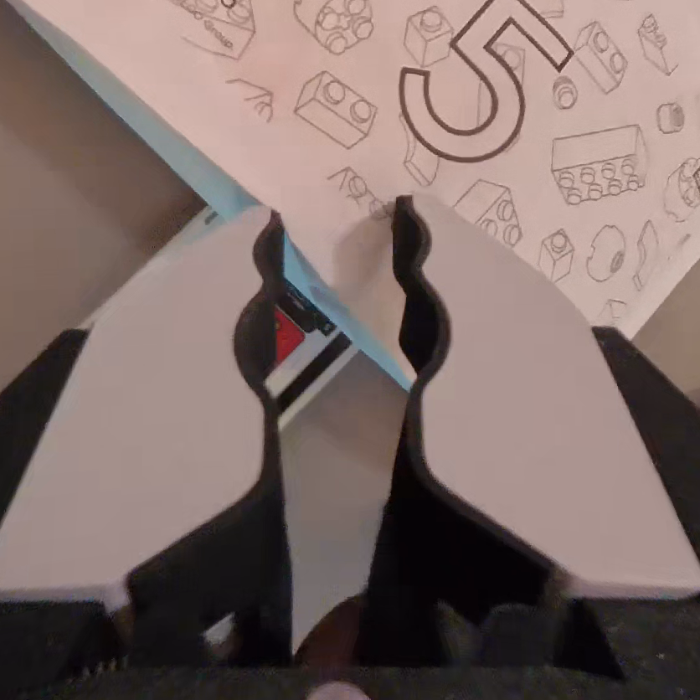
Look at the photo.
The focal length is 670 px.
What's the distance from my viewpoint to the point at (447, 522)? approximately 2.9 inches
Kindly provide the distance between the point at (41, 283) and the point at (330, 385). approximately 2.8 inches
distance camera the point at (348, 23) approximately 5.4 inches
